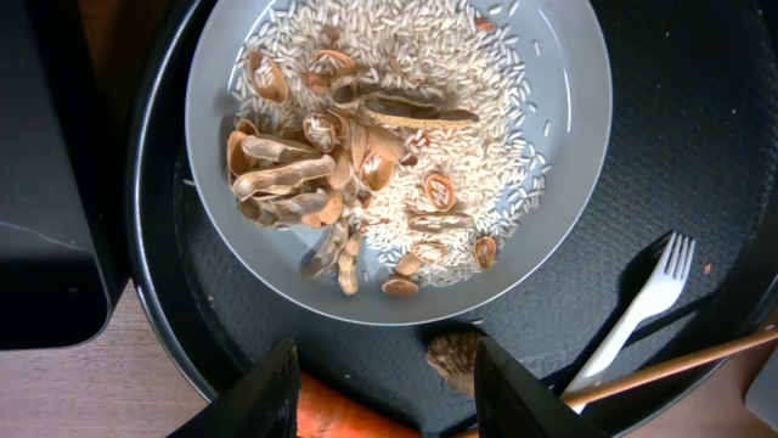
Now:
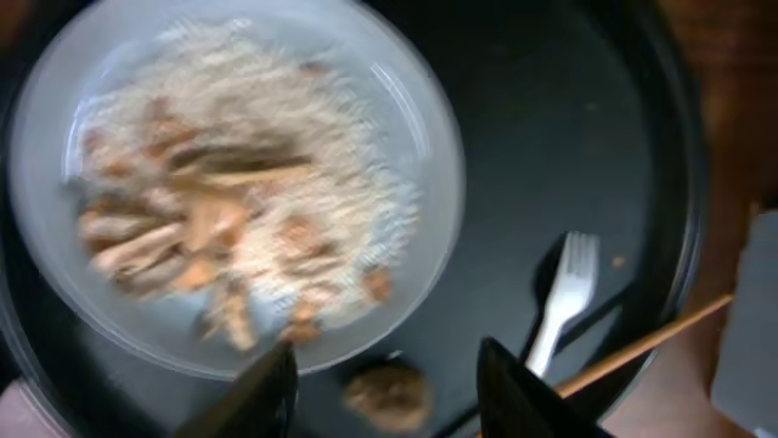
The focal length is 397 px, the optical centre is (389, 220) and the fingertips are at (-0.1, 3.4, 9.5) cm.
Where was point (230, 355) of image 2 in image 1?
[333, 297]
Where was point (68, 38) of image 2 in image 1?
out of view
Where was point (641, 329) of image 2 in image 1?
[715, 337]
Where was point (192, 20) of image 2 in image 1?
out of view
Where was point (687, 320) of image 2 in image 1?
[765, 337]
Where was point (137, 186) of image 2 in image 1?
[288, 113]
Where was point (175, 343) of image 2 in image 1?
[283, 277]
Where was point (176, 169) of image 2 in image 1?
[341, 102]
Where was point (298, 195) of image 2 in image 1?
[447, 150]
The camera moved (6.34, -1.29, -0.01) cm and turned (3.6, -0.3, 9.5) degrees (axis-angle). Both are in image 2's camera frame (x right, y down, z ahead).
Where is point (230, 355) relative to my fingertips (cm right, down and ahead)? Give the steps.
In image 1: (333, 297)
Lens distortion: small
Corrected for the turn = (333, 297) rotated by (-3.6, 0.3, -9.5) degrees = (350, 331)
Disparity in x = 350 - 230 = 120 px
Pixels from centre = 350 - 389 = -39 px
Depth = (focal length * move right - pixels from centre * move ahead) / disparity = (397 * 6.34 - (-39) * (-0.01)) / 120 = (2516.98 - 0.39) / 120 = 2516.59 / 120 = 21.0 cm
Right of the camera = (x - centre x) * depth / focal length = (230 - 389) * 21.0 / 397 = -8.4 cm
Down from the camera = (y - centre y) * depth / focal length = (355 - 220) * 21.0 / 397 = 7.1 cm
From the fingertips = (right, down, depth) - fingertips = (-8.4, 7.1, 21.0) - (-0.1, 3.4, 9.5) = (-8.3, 3.7, 11.5) cm
Between the fingers? no
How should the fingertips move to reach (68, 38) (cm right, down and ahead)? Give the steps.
In image 1: out of view, so can't triangulate
Depth by eye ≈ 15.0 cm
Right of the camera ≈ -12.3 cm
Down from the camera ≈ -7.0 cm
From the fingertips = (right, down, depth) - fingertips = (-12.3, -7.0, 15.0) - (-0.1, 3.4, 9.5) = (-12.2, -10.4, 5.5) cm
Between the fingers? no
